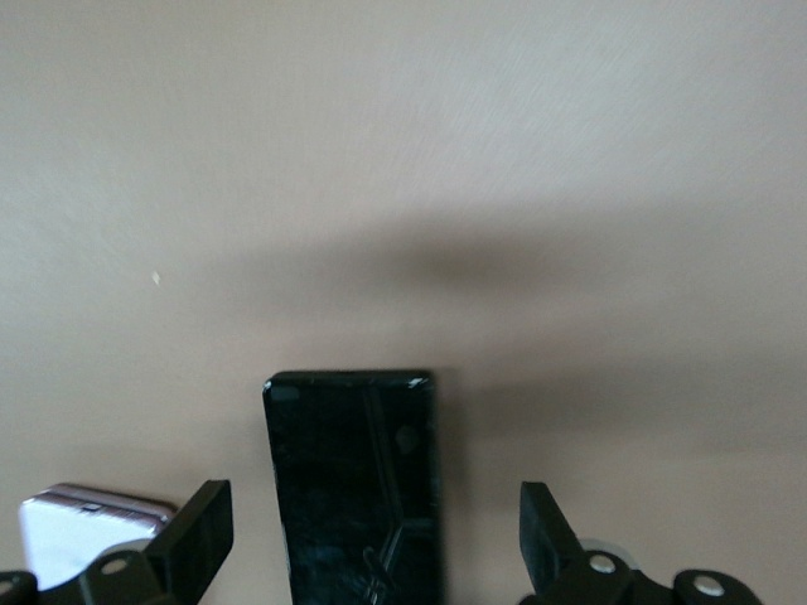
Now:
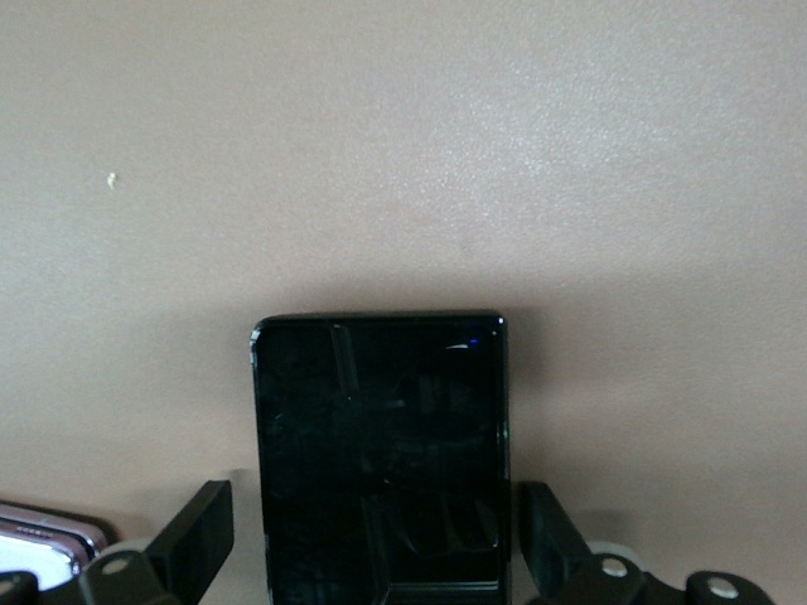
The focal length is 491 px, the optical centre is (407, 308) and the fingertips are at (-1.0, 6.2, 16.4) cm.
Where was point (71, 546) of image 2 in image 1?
[154, 522]
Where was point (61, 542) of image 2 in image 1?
[147, 519]
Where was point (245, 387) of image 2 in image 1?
[261, 419]
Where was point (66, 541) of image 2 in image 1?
[149, 519]
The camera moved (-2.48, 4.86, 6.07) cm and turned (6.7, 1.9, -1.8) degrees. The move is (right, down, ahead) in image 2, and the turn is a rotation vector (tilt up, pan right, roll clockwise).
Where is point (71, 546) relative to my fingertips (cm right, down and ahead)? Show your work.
In image 1: (154, 522)
Lens distortion: small
Corrected for the turn = (154, 522) rotated by (-6.7, -1.9, 1.8) degrees = (109, 590)
Parallax in y = 590 − 546 = 44 px
Pixels from centre = 590 − 308 = 282 px
Depth = (focal length × move down − pixels from centre × move ahead) ÷ parallax = (491 × 4.86 − 282 × 6.07) ÷ 44 = (2386.26 − 1711.74) ÷ 44 = 674.52 ÷ 44 = 15.3 cm
Right of the camera ≈ -10.7 cm
Down from the camera ≈ 7.5 cm
Offset = (right, down, depth) − fingertips = (-10.7, 7.5, 15.3) − (-1.0, 6.2, 16.4) = (-9.7, 1.3, -1.1) cm
Would closing now pinch that exact spot? no
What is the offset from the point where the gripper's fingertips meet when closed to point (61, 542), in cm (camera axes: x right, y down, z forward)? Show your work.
In image 1: (147, 519)
Lens distortion: small
Corrected for the turn = (147, 519) rotated by (-6.7, -1.9, 1.8) degrees = (101, 586)
Parallax in y = 586 − 542 = 44 px
Pixels from centre = 586 − 308 = 278 px
Depth = (focal length × move down − pixels from centre × move ahead) ÷ parallax = (491 × 4.86 − 278 × 6.07) ÷ 44 = (2386.26 − 1687.46) ÷ 44 = 698.8 ÷ 44 = 15.9 cm
Right of the camera ≈ -11.4 cm
Down from the camera ≈ 7.7 cm
Offset = (right, down, depth) − fingertips = (-11.4, 7.7, 15.9) − (-1.0, 6.2, 16.4) = (-10.4, 1.5, -0.5) cm
Would closing now pinch that exact spot? no
